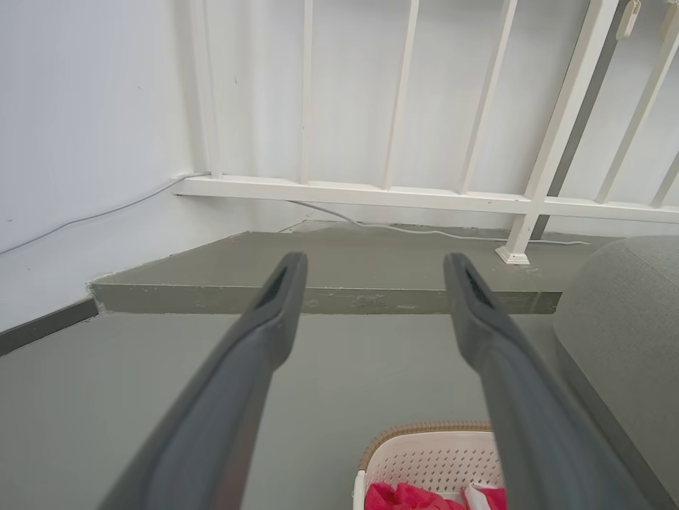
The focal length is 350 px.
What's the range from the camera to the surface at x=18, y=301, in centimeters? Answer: 62.3 cm.
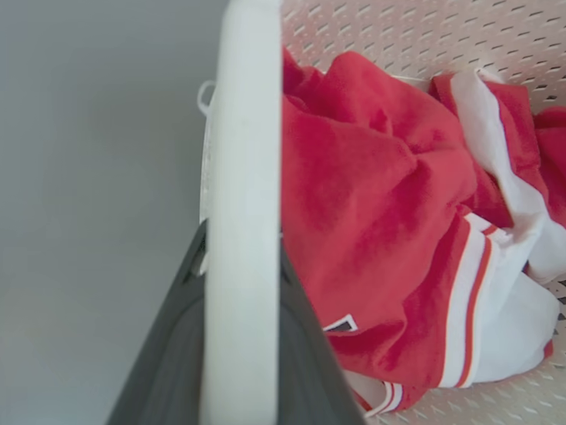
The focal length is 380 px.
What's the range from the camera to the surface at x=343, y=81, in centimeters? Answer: 14.9 cm.
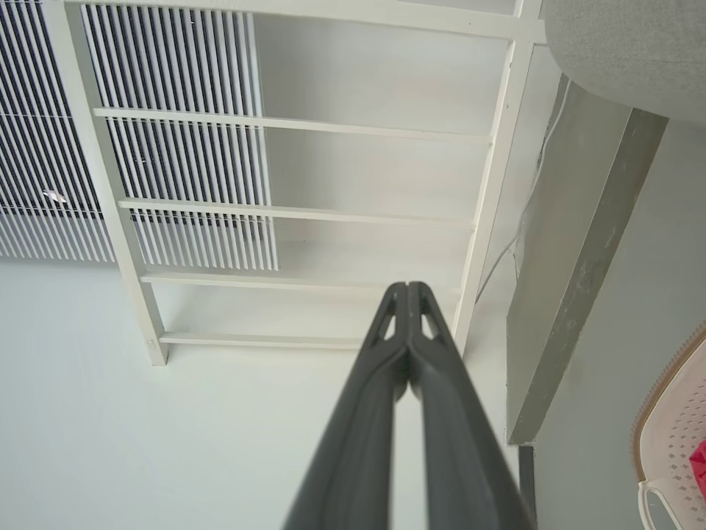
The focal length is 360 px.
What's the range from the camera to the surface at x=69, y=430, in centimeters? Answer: 99.8 cm.
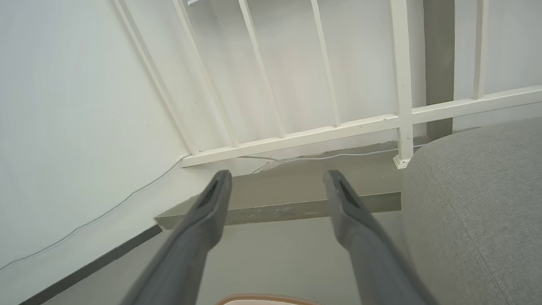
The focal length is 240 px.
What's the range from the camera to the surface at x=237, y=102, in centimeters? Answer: 104.0 cm.
